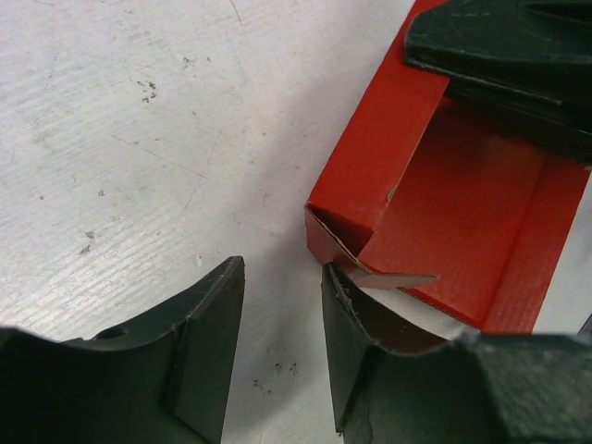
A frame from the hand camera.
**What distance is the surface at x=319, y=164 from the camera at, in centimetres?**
I'd say 20.1 centimetres.

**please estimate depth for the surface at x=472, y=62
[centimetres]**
The depth is 11.3 centimetres.

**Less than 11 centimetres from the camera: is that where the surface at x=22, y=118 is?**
No.

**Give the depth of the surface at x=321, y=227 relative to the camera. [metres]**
The camera is 0.122 metres from the surface at x=321, y=227.

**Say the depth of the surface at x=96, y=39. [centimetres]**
Approximately 17.5 centimetres.

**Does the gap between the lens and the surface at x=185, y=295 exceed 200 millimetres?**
No.

